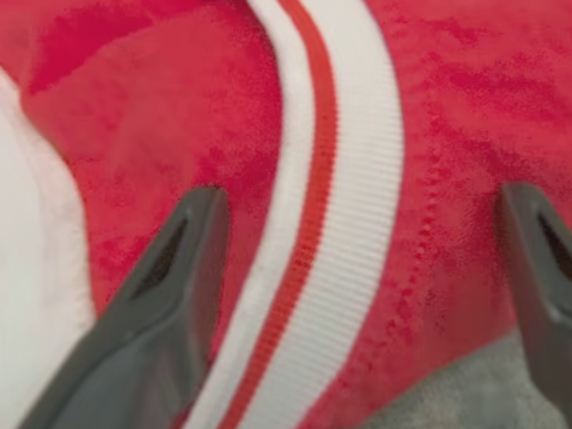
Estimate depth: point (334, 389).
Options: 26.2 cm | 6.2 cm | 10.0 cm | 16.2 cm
10.0 cm
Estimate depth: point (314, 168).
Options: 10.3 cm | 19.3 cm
10.3 cm
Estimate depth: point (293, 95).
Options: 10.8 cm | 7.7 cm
10.8 cm
